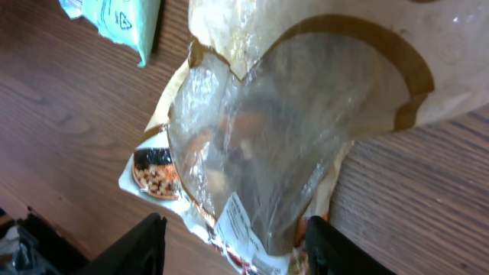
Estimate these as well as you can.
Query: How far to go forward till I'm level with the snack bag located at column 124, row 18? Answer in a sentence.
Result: For the fingertips to be even with the snack bag located at column 124, row 18, the arm must advance 3.0 inches.
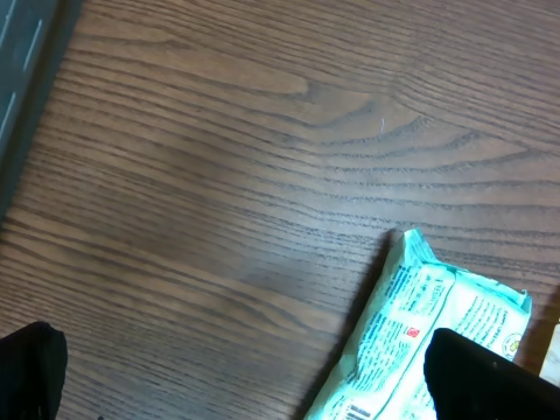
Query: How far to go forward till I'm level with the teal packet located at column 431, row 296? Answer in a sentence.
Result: For the fingertips to be even with the teal packet located at column 431, row 296, the arm must advance 2.9 inches.
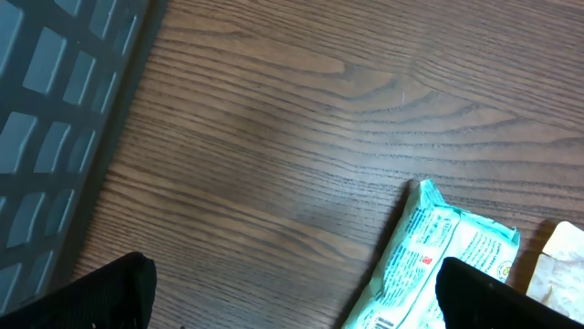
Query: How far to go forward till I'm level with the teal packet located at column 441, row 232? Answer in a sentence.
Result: For the fingertips to be even with the teal packet located at column 441, row 232, the arm must advance 2.9 inches.
